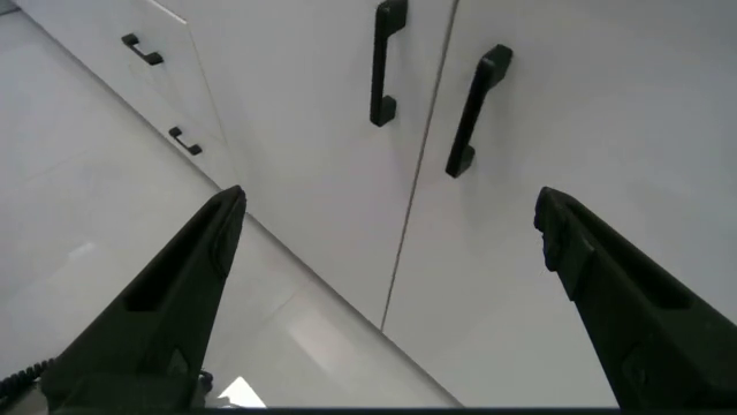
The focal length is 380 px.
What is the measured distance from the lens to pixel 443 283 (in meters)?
0.421

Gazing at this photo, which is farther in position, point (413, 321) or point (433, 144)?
point (413, 321)

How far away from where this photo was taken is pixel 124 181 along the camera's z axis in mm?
1017

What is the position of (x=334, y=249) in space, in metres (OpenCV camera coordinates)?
(-0.050, 0.071, 0.605)

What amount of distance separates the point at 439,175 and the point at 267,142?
1.015 feet

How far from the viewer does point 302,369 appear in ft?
2.463

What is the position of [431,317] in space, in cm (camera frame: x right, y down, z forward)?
(8.7, 14.7, 49.5)

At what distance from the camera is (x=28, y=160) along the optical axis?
1053 millimetres

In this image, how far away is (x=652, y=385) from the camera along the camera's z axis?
0.071m

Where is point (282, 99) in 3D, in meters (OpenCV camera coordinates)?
(-0.098, -0.125, 0.445)

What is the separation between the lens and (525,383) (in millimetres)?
417

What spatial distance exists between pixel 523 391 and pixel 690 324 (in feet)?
1.396

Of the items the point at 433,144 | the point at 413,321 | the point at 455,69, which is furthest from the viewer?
the point at 413,321

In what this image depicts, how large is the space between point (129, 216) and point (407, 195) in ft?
2.837

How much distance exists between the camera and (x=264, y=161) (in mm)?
603

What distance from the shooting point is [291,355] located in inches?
30.16

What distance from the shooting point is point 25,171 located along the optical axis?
103.2 centimetres

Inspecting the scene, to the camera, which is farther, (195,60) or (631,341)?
(195,60)

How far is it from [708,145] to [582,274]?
14.2cm

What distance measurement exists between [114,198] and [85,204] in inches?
2.77

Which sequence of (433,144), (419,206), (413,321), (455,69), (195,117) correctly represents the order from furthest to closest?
(195,117) > (413,321) > (419,206) > (433,144) > (455,69)

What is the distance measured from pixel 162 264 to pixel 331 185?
39.7 cm

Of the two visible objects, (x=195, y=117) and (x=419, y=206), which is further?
(x=195, y=117)
